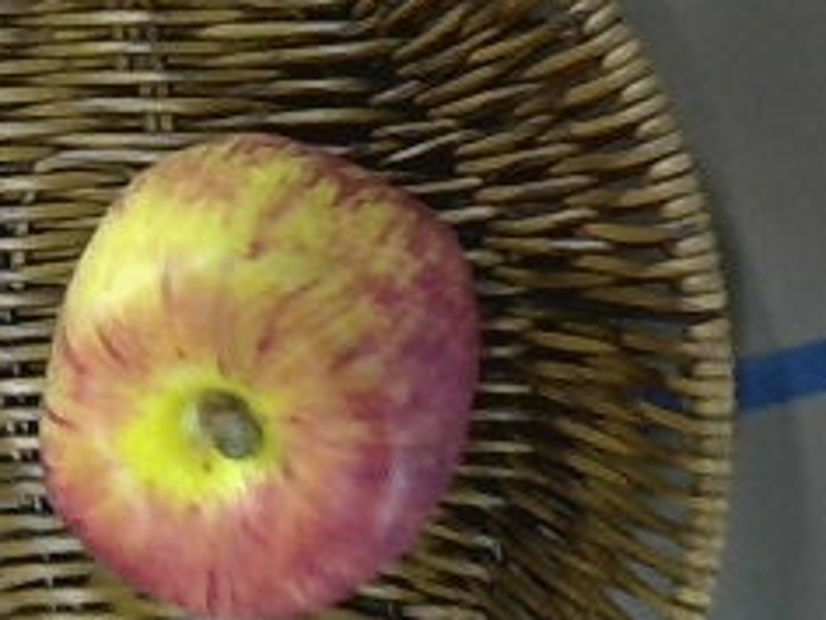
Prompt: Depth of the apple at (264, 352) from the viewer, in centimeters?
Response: 22.7 centimeters

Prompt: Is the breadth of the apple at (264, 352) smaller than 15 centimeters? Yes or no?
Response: yes

